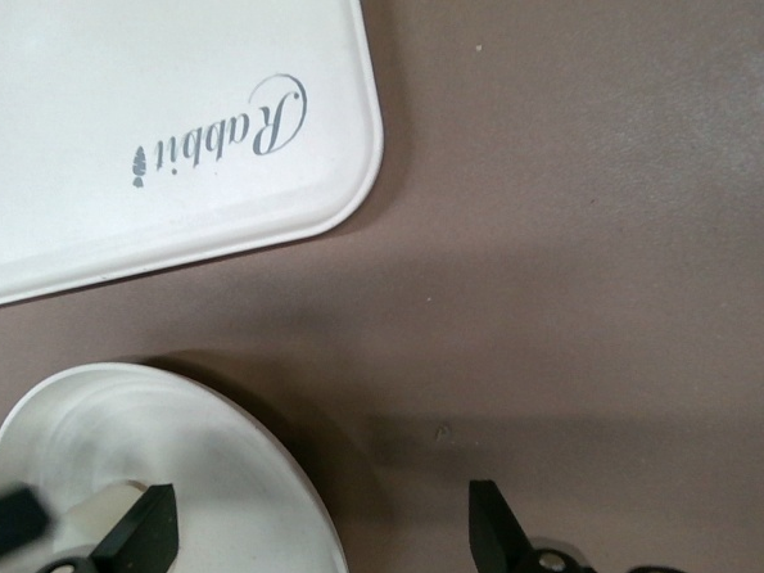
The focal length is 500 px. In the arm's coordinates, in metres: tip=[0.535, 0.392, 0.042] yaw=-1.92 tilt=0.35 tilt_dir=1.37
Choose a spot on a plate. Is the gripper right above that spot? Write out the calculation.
Plate: at (100, 429)
Going straight down, the gripper lands at: (366, 437)
Gap right in the image ≈ -0.137 m
Gap up in the image ≈ -0.013 m
Image right, in the arm's axes = (cos(yaw), sin(yaw)) = (cos(-1.92), sin(-1.92)) = (-0.342, -0.940)
Image up, in the arm's axes = (-sin(yaw), cos(yaw)) = (0.940, -0.342)
Move = gap right × image right + gap up × image up = -0.137 × (-0.342, -0.940) + (-0.013) × (0.940, -0.342) = (0.035, 0.133) m
Target = tip + move = (0.535, 0.392) + (0.035, 0.133) = (0.570, 0.525) m
Length of the move = √(0.035² + 0.133²) = 0.138 m
Lined up (within 0.02 m)? 0.138 ≥ 0.02, so no
